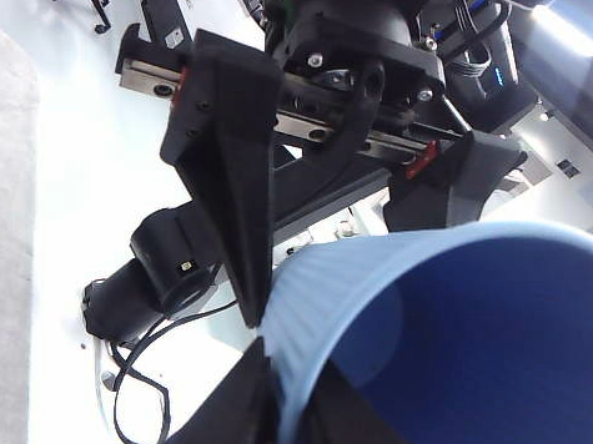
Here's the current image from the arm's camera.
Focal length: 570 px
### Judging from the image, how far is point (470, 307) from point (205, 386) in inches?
19.6 inches

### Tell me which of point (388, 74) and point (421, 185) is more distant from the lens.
Point (421, 185)

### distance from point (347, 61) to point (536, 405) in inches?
4.8 inches

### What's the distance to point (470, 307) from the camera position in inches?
6.4 inches

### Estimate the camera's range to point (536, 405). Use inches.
5.7 inches

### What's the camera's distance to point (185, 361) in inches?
24.0 inches

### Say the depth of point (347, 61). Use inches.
7.8 inches

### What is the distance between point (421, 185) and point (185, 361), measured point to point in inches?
17.1 inches

